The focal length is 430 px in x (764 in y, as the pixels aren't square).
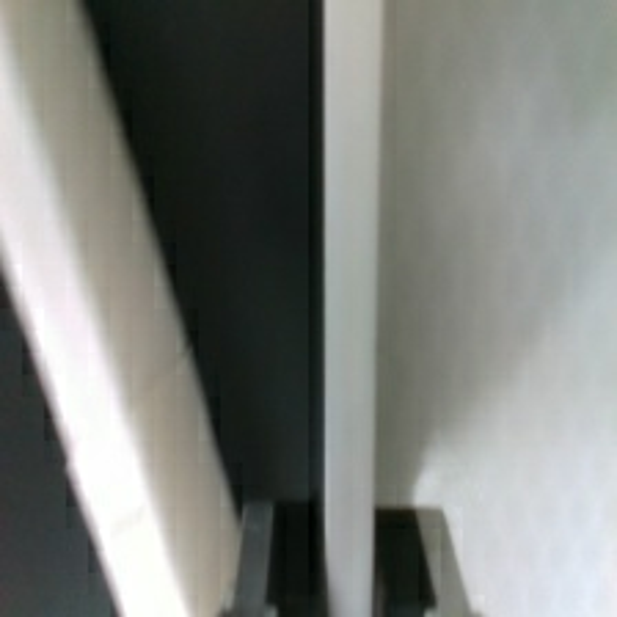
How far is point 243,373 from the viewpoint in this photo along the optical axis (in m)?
0.131

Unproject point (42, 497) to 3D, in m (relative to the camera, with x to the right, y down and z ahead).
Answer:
(-0.099, 0.040, 0.159)

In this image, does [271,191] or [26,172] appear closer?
[26,172]

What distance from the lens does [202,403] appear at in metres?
0.131

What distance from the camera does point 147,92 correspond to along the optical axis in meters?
0.125

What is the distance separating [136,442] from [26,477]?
0.082 metres

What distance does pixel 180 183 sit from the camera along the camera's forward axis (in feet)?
0.416

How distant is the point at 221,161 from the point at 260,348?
32mm

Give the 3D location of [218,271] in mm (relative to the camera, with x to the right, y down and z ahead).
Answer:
(-28, -5, 128)

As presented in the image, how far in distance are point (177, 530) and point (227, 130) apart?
0.061 m

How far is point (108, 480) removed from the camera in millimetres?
110

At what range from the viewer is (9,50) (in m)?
0.099

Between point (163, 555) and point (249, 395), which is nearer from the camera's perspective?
point (163, 555)

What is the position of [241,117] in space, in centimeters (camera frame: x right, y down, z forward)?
(-2.0, -2.9, 11.9)

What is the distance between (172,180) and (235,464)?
52mm

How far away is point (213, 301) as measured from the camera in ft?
0.426

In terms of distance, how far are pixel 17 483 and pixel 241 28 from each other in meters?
0.128

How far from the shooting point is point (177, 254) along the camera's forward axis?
0.427 feet

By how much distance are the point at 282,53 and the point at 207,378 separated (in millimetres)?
59

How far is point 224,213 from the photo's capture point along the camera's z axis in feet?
0.410
